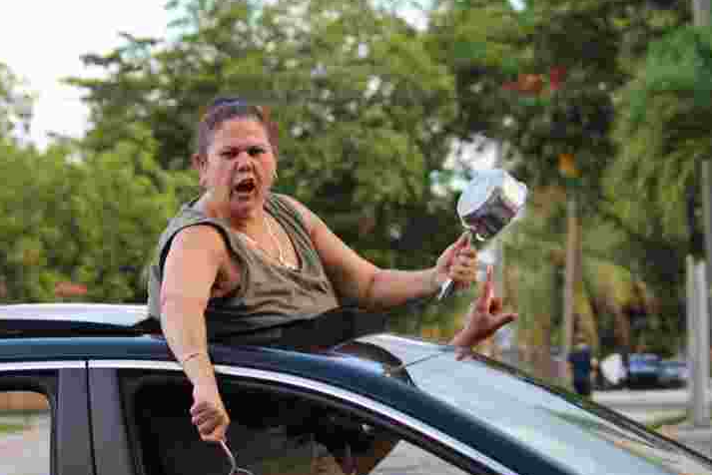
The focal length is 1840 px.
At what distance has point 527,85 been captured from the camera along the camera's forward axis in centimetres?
2699

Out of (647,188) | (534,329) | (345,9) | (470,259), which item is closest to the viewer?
(470,259)

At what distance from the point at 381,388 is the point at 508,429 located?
25 centimetres

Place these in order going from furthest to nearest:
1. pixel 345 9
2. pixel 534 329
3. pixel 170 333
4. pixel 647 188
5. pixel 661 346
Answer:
pixel 661 346 → pixel 534 329 → pixel 345 9 → pixel 647 188 → pixel 170 333

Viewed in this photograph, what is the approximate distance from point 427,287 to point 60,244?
112 ft

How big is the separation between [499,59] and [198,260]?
41228 millimetres

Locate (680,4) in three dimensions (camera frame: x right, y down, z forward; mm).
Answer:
(4378, -3145, 24910)

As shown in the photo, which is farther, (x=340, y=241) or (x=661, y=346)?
(x=661, y=346)

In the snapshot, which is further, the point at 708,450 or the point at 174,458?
the point at 708,450

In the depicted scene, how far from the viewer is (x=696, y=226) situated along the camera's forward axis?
2544cm

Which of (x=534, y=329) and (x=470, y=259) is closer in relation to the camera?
(x=470, y=259)

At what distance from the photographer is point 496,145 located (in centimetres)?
4625

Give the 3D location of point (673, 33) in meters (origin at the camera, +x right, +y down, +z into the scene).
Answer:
(3.26, -2.10, 18.96)

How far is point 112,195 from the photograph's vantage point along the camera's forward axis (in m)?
39.5

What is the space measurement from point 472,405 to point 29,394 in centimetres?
92

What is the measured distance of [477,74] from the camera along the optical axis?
1817 inches

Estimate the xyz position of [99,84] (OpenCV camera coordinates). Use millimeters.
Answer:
(-7150, -4271, 51328)

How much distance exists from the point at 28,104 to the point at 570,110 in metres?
12.0

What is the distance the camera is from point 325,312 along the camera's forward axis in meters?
3.70

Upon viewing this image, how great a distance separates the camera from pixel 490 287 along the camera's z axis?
165 inches

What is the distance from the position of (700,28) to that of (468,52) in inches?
1058

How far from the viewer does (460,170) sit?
46928 millimetres

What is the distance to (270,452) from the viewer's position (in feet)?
11.9
